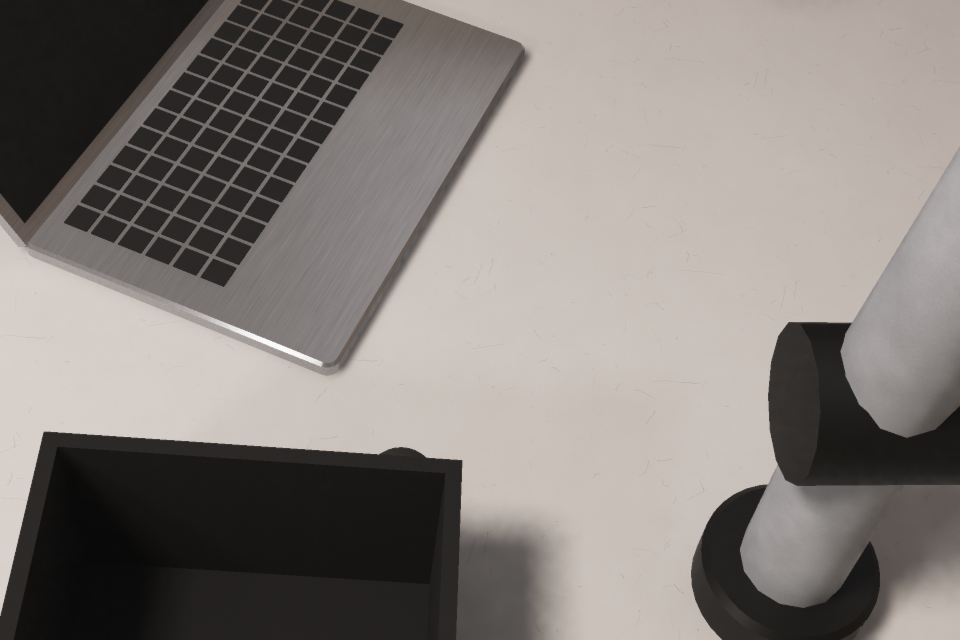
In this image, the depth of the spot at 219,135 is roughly 98.2 cm.
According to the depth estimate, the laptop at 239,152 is 97.4 cm from the camera.
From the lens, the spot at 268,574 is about 80.8 cm away.
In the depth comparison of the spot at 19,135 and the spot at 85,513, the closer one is the spot at 85,513.
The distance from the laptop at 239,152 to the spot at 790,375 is 43.7 cm.
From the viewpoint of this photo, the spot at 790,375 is 68.5 cm away.
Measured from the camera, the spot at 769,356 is 93.1 cm away.
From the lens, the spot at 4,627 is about 65.3 cm away.
